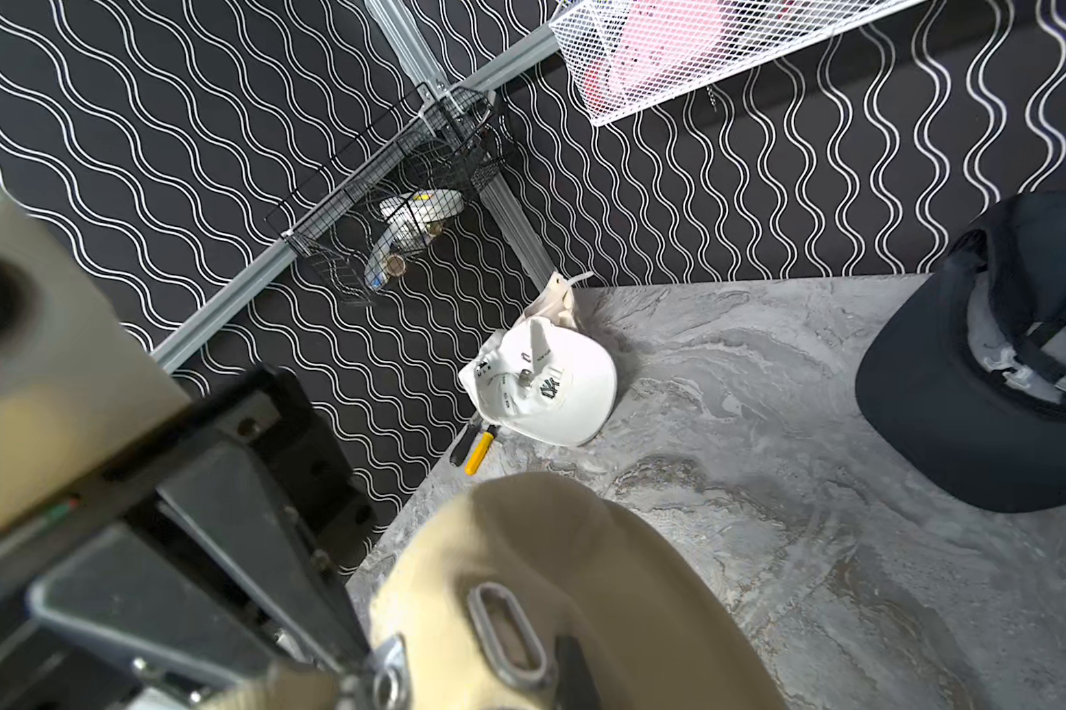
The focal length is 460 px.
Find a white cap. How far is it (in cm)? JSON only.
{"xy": [539, 378], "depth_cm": 76.5}
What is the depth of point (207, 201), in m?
0.614
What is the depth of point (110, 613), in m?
0.095
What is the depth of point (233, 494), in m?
0.113
